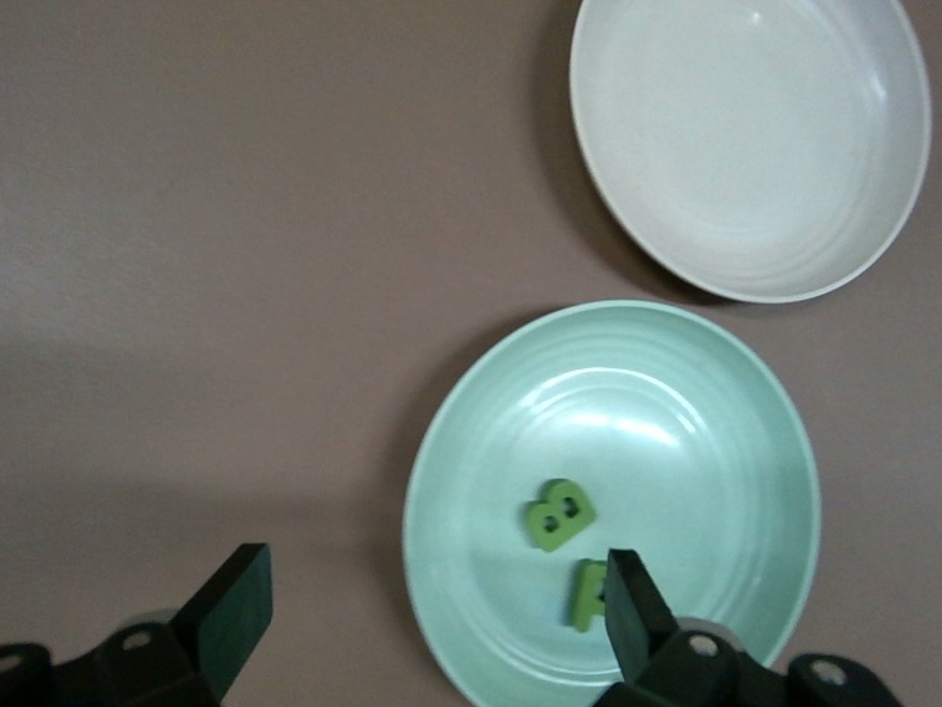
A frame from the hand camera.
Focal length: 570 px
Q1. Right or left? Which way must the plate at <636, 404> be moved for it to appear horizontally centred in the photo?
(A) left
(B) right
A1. (A) left

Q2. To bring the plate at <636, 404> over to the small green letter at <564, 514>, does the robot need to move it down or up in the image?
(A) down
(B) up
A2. (A) down

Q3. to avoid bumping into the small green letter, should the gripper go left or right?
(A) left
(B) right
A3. (A) left

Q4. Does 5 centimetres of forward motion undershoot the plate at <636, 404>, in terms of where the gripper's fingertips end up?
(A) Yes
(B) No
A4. (A) Yes

